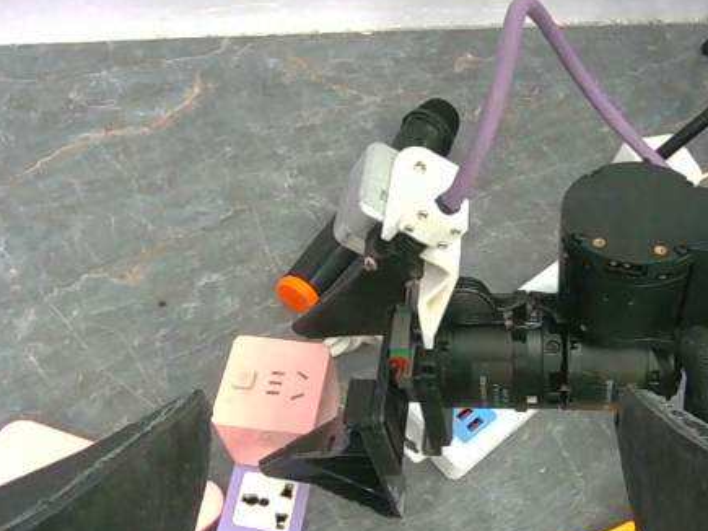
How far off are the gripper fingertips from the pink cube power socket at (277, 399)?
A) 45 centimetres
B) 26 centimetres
B
